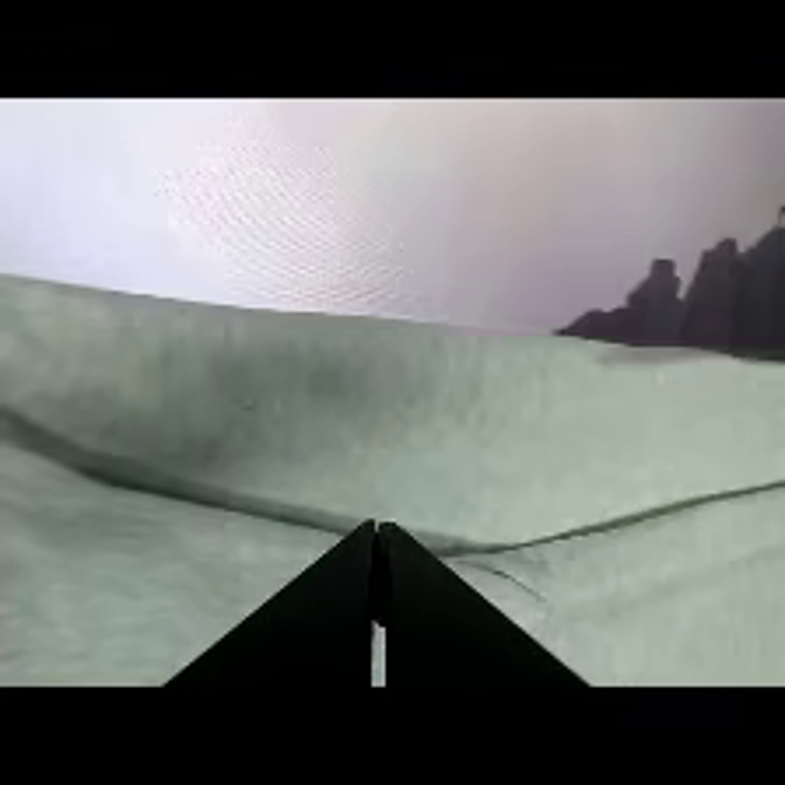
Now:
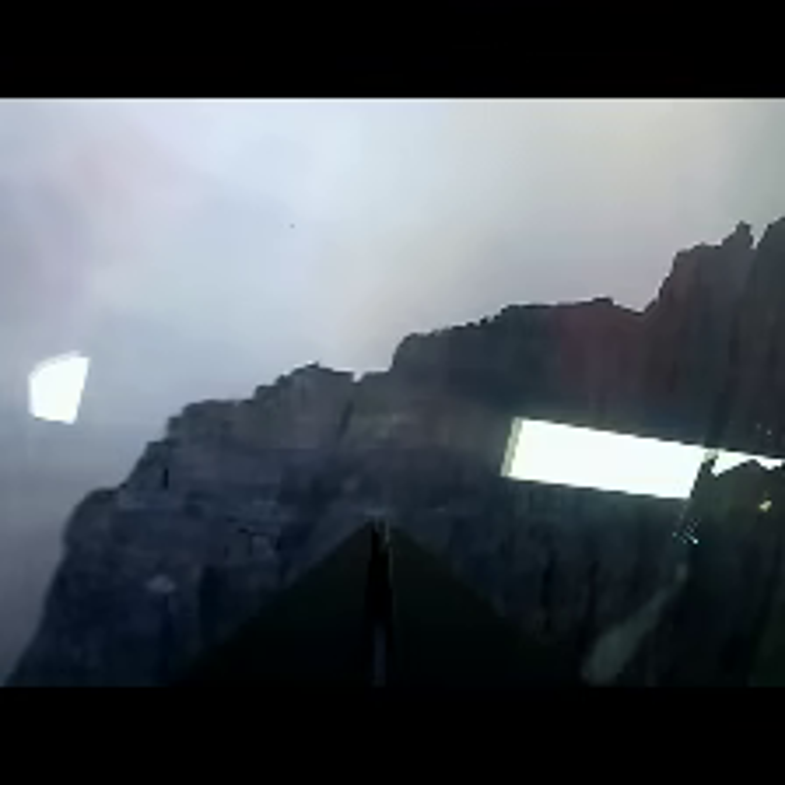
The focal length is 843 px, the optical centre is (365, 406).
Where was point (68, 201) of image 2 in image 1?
out of view
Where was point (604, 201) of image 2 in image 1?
[490, 268]
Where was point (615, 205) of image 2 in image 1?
[505, 269]
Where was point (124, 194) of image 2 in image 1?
out of view
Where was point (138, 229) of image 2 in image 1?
out of view
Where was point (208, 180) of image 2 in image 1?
out of view
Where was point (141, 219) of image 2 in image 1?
out of view
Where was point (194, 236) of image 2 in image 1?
out of view
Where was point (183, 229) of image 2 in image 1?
out of view
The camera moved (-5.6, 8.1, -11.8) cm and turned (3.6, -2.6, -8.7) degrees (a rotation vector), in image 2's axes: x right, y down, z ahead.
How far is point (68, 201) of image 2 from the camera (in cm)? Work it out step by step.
Match in image 1: out of view, so can't triangulate
Depth: about 32.8 cm
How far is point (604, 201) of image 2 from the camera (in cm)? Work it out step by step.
Match in image 1: (490, 268)
Lens distortion: small
With the camera's turn undone = (490, 268) rotated by (-3.6, 2.6, 8.7) degrees = (544, 344)
Parallax in y = 344 - 201 = 143 px
Pixels from centre = 344 - 406 = -62 px
Depth = (focal length * move down - pixels from centre * move ahead) / parallax = (843 * 8.1 - (-62) * (-11.8)) / 143 = (6828.3 - 731.6) / 143 = 6096.7 / 143 = 42.6 cm
